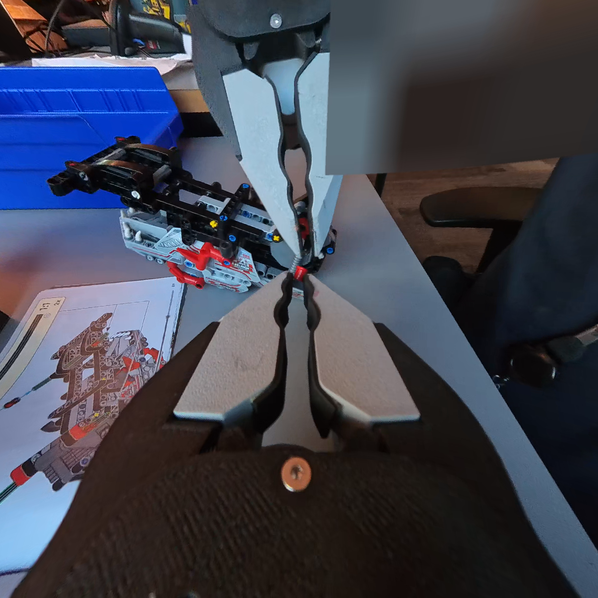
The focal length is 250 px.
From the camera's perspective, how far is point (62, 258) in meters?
0.259

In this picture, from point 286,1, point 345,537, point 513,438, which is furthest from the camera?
point 513,438

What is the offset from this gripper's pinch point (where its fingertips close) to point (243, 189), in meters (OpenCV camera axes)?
(-0.043, -0.070, 0.043)

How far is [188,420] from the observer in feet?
0.209

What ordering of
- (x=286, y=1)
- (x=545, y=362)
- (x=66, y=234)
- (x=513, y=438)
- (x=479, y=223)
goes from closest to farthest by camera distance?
(x=286, y=1) < (x=513, y=438) < (x=545, y=362) < (x=66, y=234) < (x=479, y=223)

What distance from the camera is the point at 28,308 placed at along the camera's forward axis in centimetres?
21.9

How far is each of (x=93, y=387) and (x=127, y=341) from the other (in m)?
0.038

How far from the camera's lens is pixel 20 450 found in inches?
5.50

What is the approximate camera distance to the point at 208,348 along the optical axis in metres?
0.084

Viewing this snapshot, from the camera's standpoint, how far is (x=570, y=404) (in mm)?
176

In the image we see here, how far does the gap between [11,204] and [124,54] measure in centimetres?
51.2

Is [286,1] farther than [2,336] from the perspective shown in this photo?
No

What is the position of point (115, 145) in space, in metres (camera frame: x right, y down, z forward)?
(-0.130, -0.109, 0.178)

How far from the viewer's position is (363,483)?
4.9 cm

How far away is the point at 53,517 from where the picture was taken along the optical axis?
121mm

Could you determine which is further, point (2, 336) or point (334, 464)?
point (2, 336)

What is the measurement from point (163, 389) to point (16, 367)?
8.02 inches

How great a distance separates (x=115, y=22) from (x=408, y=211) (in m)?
1.449

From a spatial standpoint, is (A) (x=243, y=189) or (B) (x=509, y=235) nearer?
(A) (x=243, y=189)

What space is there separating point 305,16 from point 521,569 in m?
0.198

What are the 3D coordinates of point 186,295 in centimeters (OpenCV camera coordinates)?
(-10.3, -0.3, 23.0)

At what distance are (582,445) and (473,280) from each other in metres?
0.243

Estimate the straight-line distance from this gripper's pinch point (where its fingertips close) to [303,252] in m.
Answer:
0.016

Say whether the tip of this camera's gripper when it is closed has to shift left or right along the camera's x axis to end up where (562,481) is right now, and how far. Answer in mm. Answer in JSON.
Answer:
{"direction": "right", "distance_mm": 191}

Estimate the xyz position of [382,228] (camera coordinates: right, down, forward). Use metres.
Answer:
(0.097, -0.082, 0.292)

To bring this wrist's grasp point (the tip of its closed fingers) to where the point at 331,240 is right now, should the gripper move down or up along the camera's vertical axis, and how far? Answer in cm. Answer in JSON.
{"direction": "up", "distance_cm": 2.7}

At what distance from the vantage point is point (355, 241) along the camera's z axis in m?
0.279
